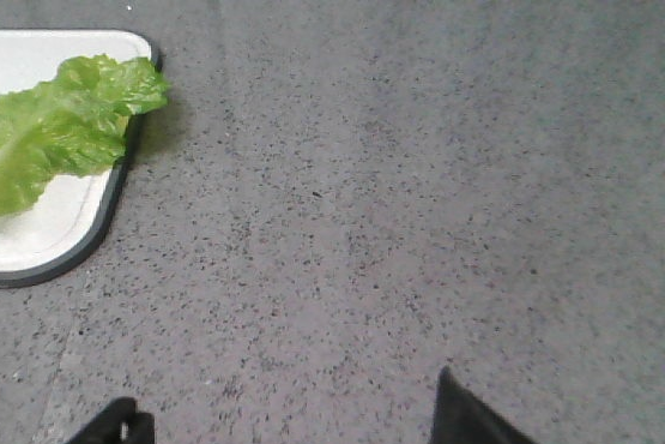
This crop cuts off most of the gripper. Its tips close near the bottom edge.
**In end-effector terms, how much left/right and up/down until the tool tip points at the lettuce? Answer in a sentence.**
You'd go 0.15 metres left and 0.02 metres up.

